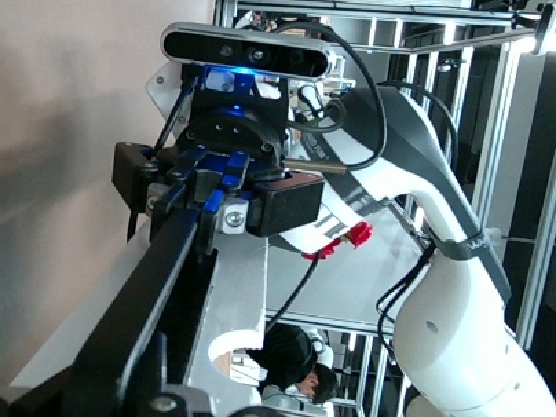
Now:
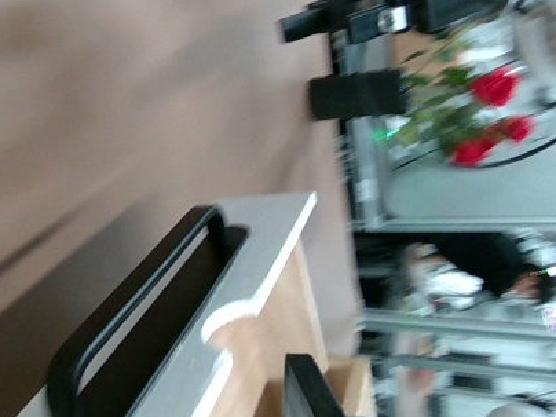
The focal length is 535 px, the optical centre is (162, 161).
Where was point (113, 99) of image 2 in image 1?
[43, 93]
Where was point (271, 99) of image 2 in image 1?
hidden
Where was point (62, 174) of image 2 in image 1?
out of view
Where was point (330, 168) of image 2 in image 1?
hidden
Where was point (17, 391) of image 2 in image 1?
out of view
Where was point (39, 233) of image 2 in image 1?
out of view
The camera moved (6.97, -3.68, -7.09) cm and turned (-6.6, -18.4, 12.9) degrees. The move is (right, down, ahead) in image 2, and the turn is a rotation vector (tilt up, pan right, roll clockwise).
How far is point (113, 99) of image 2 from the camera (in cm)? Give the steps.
Match in image 1: (43, 93)
Lens distortion: small
With the camera's turn undone = (43, 93) rotated by (6.6, 18.4, -12.9) degrees = (196, 41)
Shift in x = 196 - 113 = 83 px
Pixels from centre = 196 - 162 = 34 px
Depth = (focal length × move right - pixels from centre × move ahead) / shift = (535 × 6.97 - 34 × (-7.09)) / 83 = (3728.95 - (-241.06)) / 83 = 3970.01 / 83 = 47.8 cm
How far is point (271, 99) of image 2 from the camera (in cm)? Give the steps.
Match in image 1: hidden, so can't triangulate
Depth ≈ 89.2 cm
